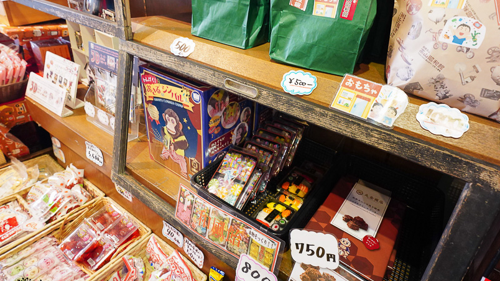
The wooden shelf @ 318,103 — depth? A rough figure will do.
552 mm
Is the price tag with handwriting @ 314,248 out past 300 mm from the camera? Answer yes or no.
yes
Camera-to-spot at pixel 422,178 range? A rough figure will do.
840 mm
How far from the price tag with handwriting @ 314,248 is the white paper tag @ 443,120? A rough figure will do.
342 mm
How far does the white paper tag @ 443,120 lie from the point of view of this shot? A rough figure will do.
486 mm
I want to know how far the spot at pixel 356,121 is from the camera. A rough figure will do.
517 mm
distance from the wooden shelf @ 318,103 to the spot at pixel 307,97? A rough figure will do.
22 mm
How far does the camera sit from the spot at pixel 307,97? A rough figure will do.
561 mm
